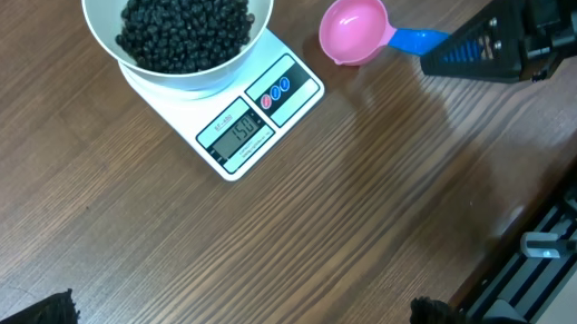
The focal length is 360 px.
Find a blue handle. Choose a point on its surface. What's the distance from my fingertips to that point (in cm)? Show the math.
Where the fingertips would meet: pixel (249, 314), depth ≈ 9.5 cm
Blue handle: pixel (416, 41), depth ≈ 35.7 cm
Forward = object depth - fingertip depth = 35.7 - 9.5 = 26.2 cm
Right of the fingertips ≈ 16.3 cm
Down from the fingertips ≈ -17.8 cm
Total distance = √(forward² + right² + down²) = √(26.2² + 16.3² + (-17.8)²) = 35.6 cm
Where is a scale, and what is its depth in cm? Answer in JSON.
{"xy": [233, 119], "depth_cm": 38.1}
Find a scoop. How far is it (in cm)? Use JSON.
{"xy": [357, 31], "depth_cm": 39.1}
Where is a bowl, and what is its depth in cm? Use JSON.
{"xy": [109, 6], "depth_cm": 34.4}
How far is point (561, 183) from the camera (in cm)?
41.3
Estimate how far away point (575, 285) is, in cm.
39.2
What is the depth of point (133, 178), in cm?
38.6
